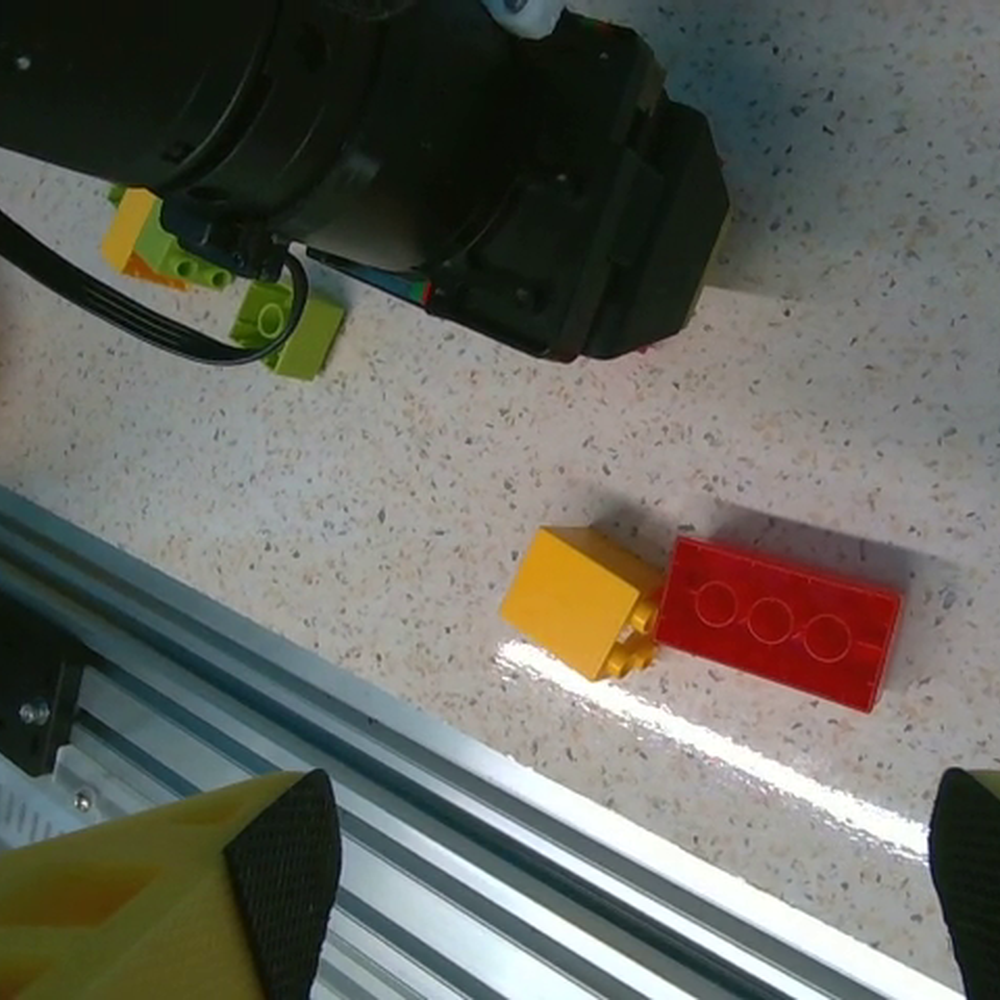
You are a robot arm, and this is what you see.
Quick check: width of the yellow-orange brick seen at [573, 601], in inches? Around 1.9 inches.
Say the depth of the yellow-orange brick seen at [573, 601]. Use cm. Around 23.8 centimeters.
